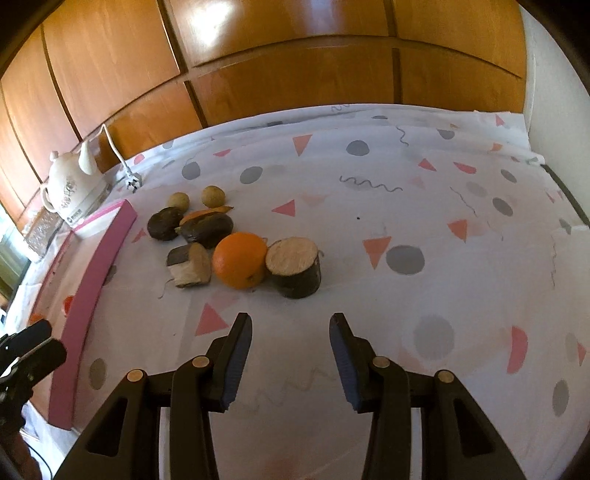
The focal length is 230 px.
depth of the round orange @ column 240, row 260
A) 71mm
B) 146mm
B
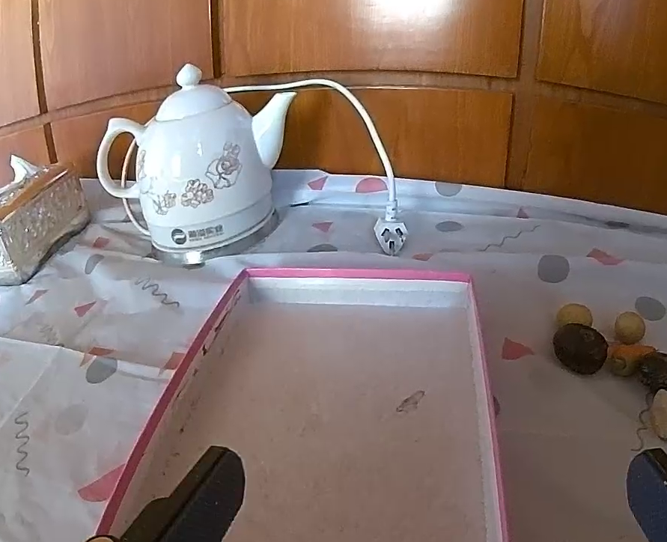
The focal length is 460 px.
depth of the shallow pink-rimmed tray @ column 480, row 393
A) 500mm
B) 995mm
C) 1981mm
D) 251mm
D
